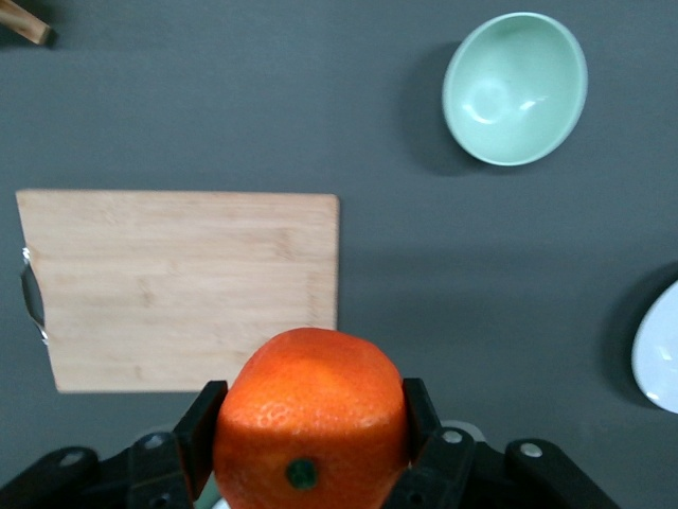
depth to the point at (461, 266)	485 millimeters
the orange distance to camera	118 millimeters
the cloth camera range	no cloth visible
